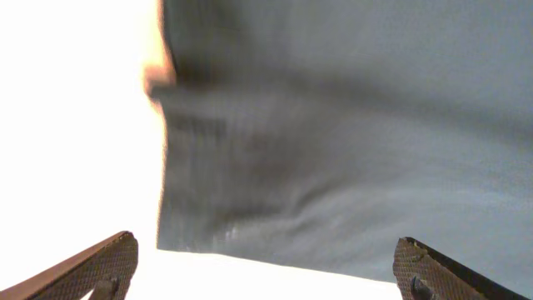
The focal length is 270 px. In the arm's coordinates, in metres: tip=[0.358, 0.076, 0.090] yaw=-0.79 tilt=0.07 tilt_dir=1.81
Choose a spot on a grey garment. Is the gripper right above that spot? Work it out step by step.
Grey garment: pixel (348, 105)
Going straight down, the gripper lands at: (275, 143)
Offset right in the image ~ 0.044 m
Offset up in the image ~ 0.028 m
Image right, in the arm's axes = (cos(yaw), sin(yaw)) = (cos(-0.79), sin(-0.79)) = (0.704, -0.710)
Image up, in the arm's axes = (-sin(yaw), cos(yaw)) = (0.710, 0.704)
Move = offset right * image right + offset up * image up = 0.044 * (0.704, -0.710) + 0.028 * (0.710, 0.704) = (0.051, -0.012) m
Goal = tip + move = (0.358, 0.076) + (0.051, -0.012) = (0.409, 0.064) m
Distance to move = sqrt(0.051**2 + (-0.012)**2) = 0.052 m
Lined up (within 0.02 m)? 0.052 >= 0.02, so no
